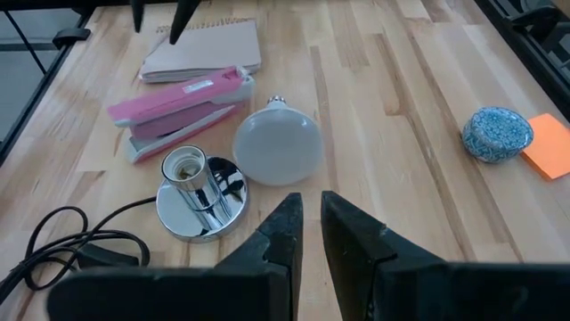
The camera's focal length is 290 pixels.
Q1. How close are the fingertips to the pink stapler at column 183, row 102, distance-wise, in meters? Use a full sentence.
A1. Right now, the pink stapler at column 183, row 102 is 0.257 m from the gripper tips.

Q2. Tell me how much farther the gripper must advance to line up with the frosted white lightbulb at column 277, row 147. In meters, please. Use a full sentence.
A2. Depth-wise, along the approach, the frosted white lightbulb at column 277, row 147 lies in front of the fingers by 0.190 m.

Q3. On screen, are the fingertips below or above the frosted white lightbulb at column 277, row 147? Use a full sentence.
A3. In the frame, the fingertips are below the frosted white lightbulb at column 277, row 147.

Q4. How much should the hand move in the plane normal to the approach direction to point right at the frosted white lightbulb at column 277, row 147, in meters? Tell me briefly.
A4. Shift 0.015 m left and 0.034 m down.

